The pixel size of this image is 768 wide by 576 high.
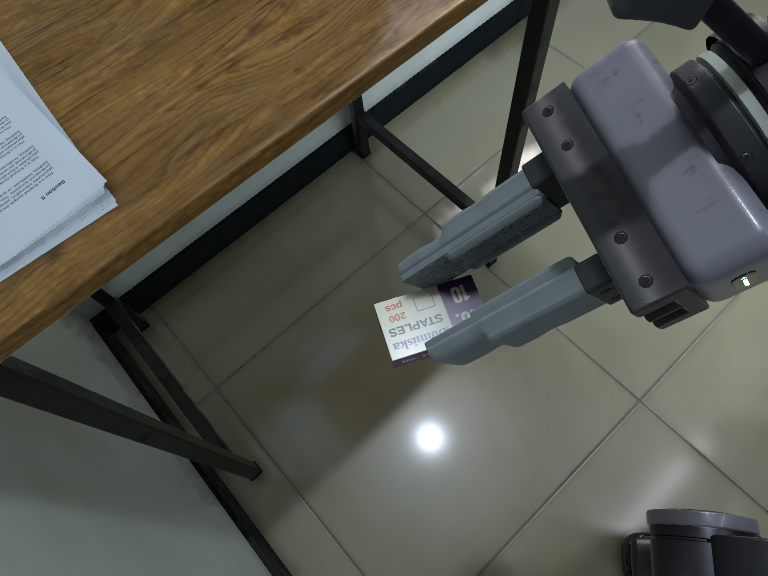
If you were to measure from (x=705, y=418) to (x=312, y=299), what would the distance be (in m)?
0.82

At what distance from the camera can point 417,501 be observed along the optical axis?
1.03 meters

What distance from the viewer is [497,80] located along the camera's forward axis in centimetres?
144.0

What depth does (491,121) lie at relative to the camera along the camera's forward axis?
1386 millimetres

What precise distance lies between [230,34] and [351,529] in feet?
2.85

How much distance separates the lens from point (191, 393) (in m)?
1.15

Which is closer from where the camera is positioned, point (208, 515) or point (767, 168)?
point (767, 168)

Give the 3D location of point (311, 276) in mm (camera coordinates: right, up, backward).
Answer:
(-163, 26, -1242)

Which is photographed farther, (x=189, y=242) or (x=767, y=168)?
(x=189, y=242)

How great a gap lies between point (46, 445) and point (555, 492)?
32.82 inches

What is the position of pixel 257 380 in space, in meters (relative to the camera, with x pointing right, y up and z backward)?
(-0.264, -0.193, -1.150)

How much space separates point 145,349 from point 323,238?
0.46 metres

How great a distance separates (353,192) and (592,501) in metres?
0.83

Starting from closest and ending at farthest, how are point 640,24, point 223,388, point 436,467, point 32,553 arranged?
point 32,553, point 436,467, point 223,388, point 640,24

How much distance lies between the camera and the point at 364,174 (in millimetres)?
1347

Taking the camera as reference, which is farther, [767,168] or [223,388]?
[223,388]

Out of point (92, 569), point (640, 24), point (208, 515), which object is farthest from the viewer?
point (640, 24)

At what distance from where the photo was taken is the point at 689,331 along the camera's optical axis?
112.8 cm

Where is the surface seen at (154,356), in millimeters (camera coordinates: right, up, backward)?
(-425, -127, -1022)

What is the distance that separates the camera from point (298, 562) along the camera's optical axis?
1003 mm

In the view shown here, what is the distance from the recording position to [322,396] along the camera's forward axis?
112.6cm

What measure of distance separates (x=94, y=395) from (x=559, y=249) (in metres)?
0.98

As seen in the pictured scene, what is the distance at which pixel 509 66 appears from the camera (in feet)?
4.78
